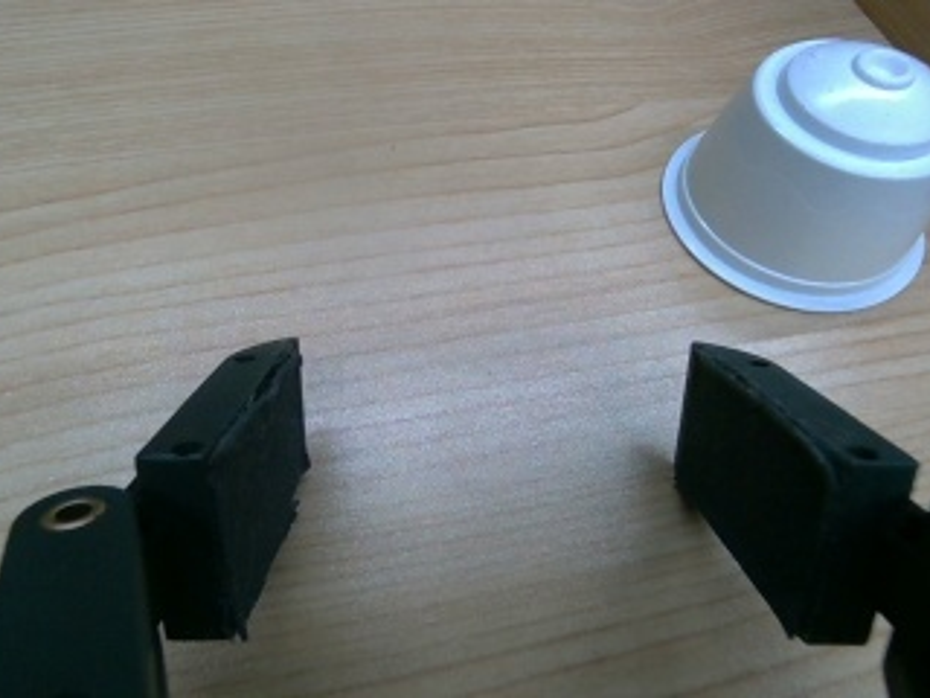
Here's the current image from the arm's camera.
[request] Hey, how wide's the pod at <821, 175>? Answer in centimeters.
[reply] 4.2
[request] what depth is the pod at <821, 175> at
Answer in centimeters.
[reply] 10.9
